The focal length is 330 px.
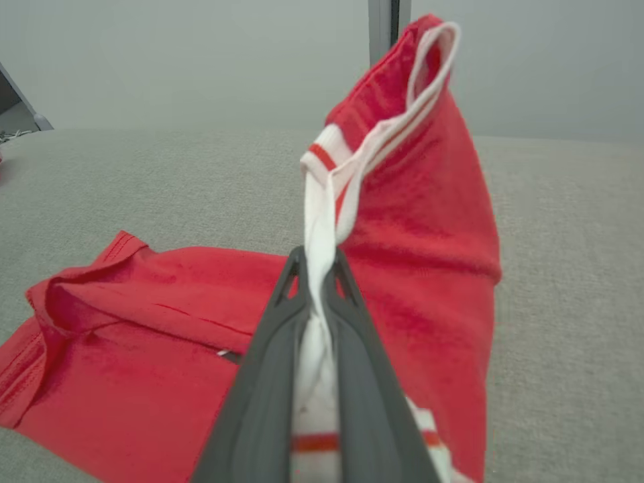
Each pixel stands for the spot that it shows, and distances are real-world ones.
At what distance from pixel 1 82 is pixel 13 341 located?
2278 millimetres

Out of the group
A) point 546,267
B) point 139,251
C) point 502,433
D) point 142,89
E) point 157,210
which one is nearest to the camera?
point 502,433

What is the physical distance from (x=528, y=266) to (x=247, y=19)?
2.025ft

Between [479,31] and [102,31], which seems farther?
[102,31]

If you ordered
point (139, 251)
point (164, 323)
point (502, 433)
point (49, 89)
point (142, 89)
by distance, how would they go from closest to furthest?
1. point (502, 433)
2. point (164, 323)
3. point (139, 251)
4. point (142, 89)
5. point (49, 89)

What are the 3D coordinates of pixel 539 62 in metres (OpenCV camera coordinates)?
(0.339, -0.281, 0.498)

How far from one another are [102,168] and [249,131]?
183 millimetres

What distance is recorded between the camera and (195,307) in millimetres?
203

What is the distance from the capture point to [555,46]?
47.7cm

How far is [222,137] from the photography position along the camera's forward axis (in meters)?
0.42

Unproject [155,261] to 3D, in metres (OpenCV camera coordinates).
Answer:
(-0.120, 0.014, 0.236)

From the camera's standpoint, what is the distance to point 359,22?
53.5 cm

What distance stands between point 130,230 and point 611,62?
0.68 meters

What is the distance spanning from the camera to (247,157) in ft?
1.19

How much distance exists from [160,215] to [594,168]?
39.6cm

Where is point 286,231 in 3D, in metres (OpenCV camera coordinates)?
(-0.028, -0.009, 0.266)

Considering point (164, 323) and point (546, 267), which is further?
point (546, 267)

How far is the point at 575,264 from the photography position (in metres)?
0.22

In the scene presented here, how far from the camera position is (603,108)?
51.4 centimetres

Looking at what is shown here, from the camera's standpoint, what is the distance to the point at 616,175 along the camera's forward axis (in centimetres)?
27.7

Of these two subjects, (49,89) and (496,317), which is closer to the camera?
(496,317)

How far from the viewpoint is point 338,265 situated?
3.60 inches

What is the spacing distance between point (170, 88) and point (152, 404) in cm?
74.9
